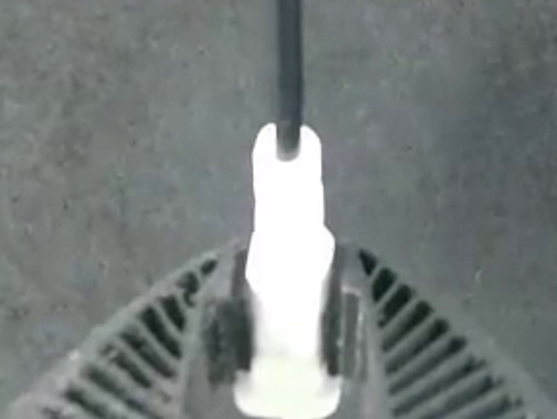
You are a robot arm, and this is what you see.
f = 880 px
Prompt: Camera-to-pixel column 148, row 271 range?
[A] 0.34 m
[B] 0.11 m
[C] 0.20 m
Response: C

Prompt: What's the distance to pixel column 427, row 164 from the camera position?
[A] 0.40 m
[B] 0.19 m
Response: B

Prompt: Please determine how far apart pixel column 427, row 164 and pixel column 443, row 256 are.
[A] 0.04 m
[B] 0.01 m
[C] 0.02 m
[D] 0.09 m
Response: C

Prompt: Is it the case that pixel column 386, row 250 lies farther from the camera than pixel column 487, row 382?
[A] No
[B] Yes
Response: B

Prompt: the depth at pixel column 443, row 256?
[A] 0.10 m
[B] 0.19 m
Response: B

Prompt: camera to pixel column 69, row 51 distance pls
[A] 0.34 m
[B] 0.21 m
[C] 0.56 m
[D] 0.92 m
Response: B

